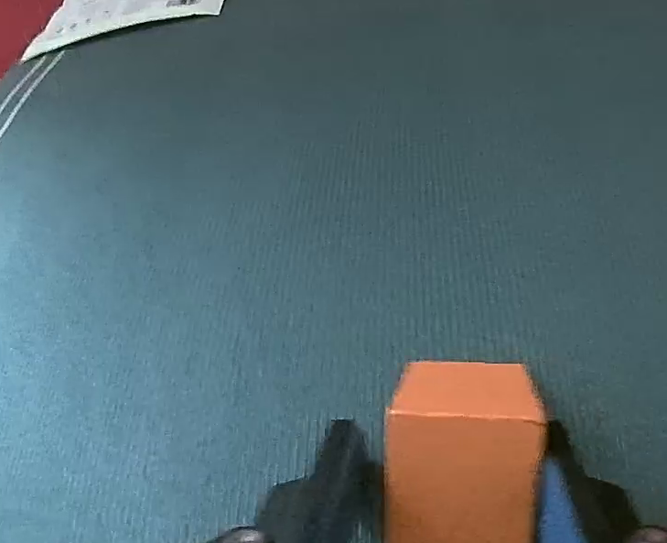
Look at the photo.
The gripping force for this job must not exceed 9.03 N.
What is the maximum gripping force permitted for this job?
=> The maximum gripping force permitted is 9.03 N.
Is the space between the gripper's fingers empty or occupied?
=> Occupied
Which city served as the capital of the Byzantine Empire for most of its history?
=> Constantinople served as the capital of the Byzantine Empire for most of its history.
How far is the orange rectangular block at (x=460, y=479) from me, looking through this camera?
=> 3.9in.
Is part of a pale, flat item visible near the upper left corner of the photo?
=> Yes, it is.
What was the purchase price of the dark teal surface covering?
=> The photo cannot show that.
